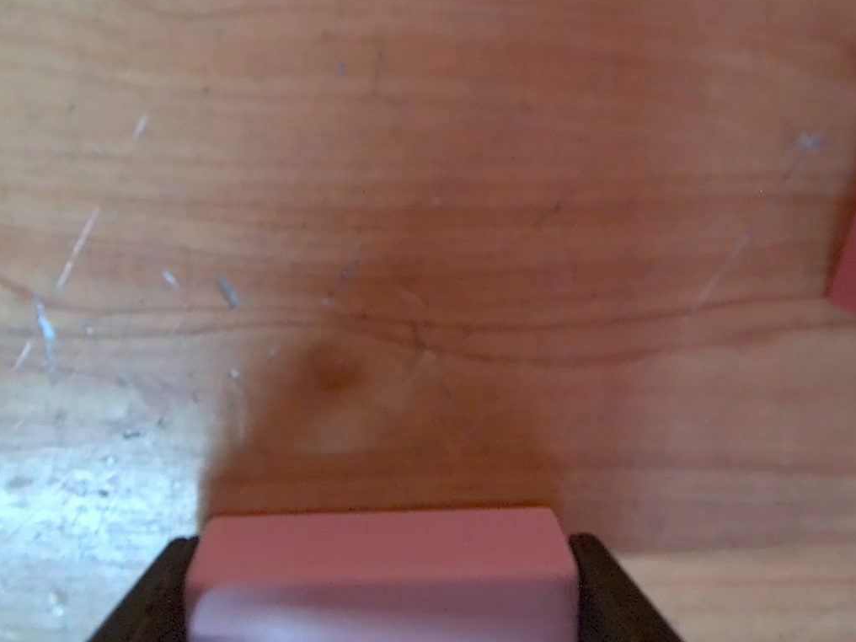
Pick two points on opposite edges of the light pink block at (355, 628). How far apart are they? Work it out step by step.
Real span ≈ 5.6 cm
Edges: (189, 632), (576, 623)
Span in pixels = √((576 - 189)² + (632 - 623)²) = 387 px
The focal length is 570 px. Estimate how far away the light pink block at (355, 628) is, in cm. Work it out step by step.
Distance = focal length · real span / span in pixels = 570 · 5.6 / 387 = 8.2 cm
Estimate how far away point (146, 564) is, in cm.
10.3
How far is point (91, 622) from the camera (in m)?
0.105
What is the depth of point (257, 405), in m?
0.098
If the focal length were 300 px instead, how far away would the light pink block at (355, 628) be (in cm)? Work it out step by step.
Distance = focal length · real span / span in pixels = 300 · 5.6 / 387 = 4.3 cm
